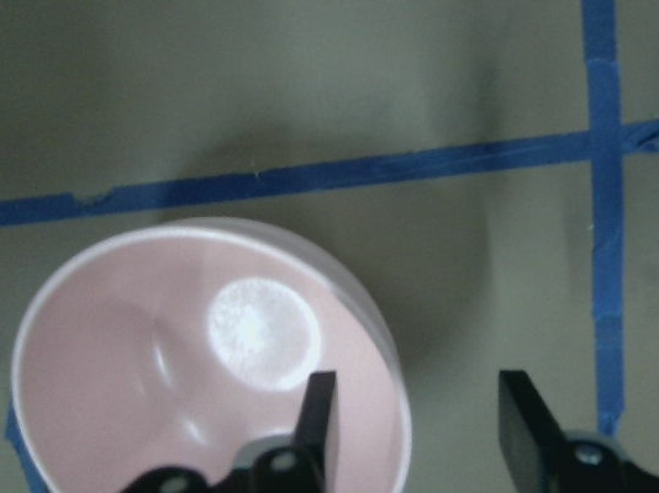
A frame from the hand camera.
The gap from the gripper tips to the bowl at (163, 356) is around 104 mm.
